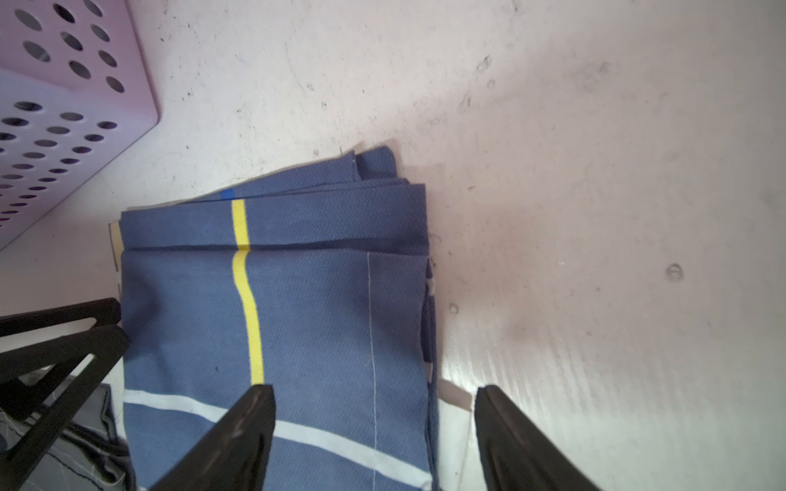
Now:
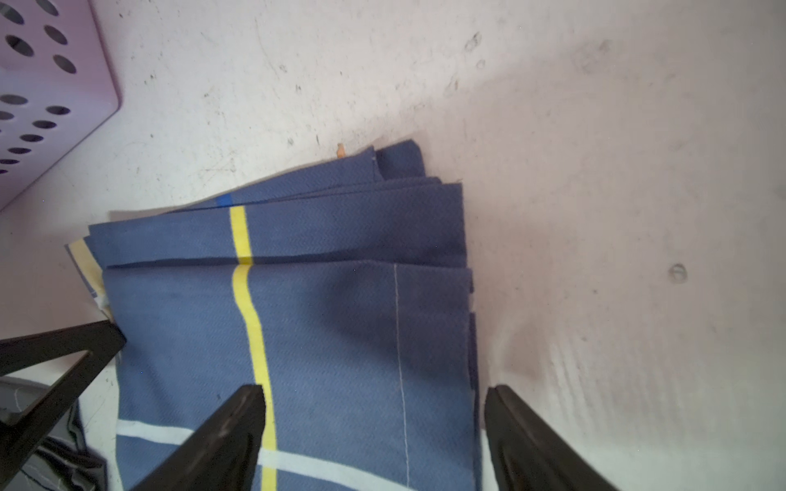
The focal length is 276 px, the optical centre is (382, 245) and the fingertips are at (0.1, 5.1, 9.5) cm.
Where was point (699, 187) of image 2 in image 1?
[693, 194]
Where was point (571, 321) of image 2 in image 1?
[577, 317]
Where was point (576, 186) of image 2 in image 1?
[579, 193]
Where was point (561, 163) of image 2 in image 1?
[565, 172]
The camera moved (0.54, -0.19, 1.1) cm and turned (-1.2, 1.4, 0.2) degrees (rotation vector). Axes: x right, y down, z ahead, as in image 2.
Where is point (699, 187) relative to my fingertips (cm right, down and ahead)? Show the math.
In image 1: (693, 194)
Lens distortion: small
Without the rotation = (693, 194) rotated by (1.2, -1.4, -0.2) degrees = (679, 188)
Disparity in x = 679 - 699 = -20 px
Pixels from centre = 679 - 382 = 297 px
Depth = (focal length × move right - pixels from centre × move ahead) / disparity = (276 × 0.54 - 297 × 1.1) / (-20) = (149.04 - 326.7) / (-20) = -177.66 / (-20) = 8.9 cm
Right of the camera ≈ 10.3 cm
Down from the camera ≈ -1.7 cm
Offset = (right, down, depth) - fingertips = (10.3, -1.7, 8.9) - (0.1, 5.1, 9.5) = (10.2, -6.8, -0.6) cm
Between the fingers? no
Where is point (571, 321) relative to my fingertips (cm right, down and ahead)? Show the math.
In image 1: (577, 317)
Lens distortion: small
Without the rotation = (577, 317) rotated by (1.2, -1.4, -0.2) degrees = (566, 309)
Disparity in y = 309 - 321 = -12 px
Pixels from centre = 309 - 245 = 64 px
Depth = (focal length × move down - pixels from centre × move ahead) / disparity = (276 × (-0.19) - 64 × 1.1) / (-12) = (-52.44 - 70.4) / (-12) = -122.84 / (-12) = 10.2 cm
Right of the camera ≈ 7.0 cm
Down from the camera ≈ 2.6 cm
Offset = (right, down, depth) - fingertips = (7.0, 2.6, 10.2) - (0.1, 5.1, 9.5) = (6.9, -2.5, 0.7) cm
Between the fingers? no
